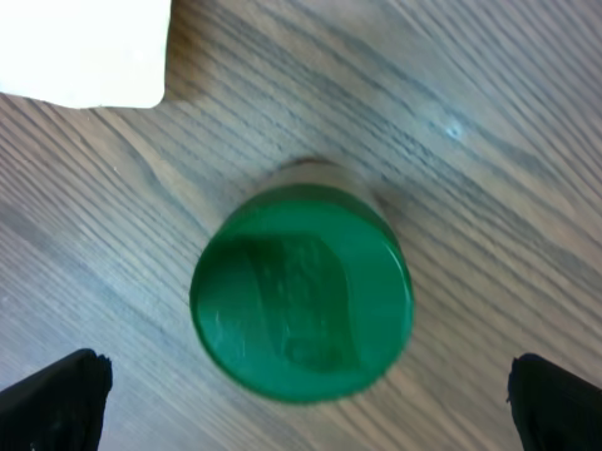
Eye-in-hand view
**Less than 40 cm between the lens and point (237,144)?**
yes

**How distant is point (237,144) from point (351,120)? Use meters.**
0.054 m

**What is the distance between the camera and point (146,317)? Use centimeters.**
21.9 cm

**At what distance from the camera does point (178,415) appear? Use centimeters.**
23.4 cm

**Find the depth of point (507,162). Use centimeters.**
18.4 cm

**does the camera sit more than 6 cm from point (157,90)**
yes

